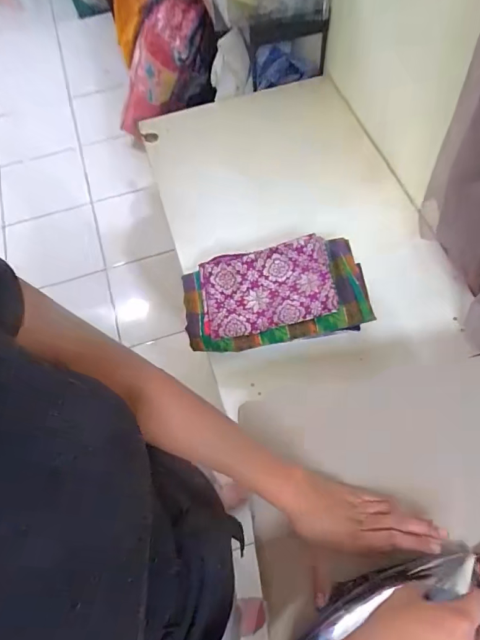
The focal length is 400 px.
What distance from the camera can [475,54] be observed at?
0.505 metres

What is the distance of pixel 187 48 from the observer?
5.981 feet

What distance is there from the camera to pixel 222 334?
0.639 m

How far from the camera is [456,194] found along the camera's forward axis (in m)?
0.602

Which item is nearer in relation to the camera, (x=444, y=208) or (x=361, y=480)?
(x=361, y=480)

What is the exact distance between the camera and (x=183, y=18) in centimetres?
172.8

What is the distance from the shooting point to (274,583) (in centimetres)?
39.5

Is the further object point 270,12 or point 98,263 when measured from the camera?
point 98,263

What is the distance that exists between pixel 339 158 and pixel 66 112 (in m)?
1.966

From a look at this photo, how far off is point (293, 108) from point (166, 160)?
1.117ft

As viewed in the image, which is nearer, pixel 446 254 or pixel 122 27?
pixel 446 254

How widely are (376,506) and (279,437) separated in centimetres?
14.6

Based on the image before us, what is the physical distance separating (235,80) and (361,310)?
0.960 m

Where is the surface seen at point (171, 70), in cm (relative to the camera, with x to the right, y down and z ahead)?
(-26.6, -100.5, 179.9)

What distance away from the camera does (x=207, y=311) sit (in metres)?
0.653

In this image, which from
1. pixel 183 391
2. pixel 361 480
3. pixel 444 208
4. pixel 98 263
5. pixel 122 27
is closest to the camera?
pixel 183 391

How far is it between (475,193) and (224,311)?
0.408 metres

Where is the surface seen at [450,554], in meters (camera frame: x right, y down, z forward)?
(0.227, 0.253, 0.380)

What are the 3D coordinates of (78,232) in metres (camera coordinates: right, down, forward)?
(-0.731, -0.385, 1.970)

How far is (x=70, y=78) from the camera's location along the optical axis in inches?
98.93

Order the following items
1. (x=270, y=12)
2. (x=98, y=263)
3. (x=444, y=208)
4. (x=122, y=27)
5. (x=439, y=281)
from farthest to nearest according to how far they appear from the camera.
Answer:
(x=122, y=27) > (x=98, y=263) > (x=270, y=12) > (x=439, y=281) > (x=444, y=208)

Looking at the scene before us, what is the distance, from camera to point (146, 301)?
5.935 ft

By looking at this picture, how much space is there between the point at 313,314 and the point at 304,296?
0.032m
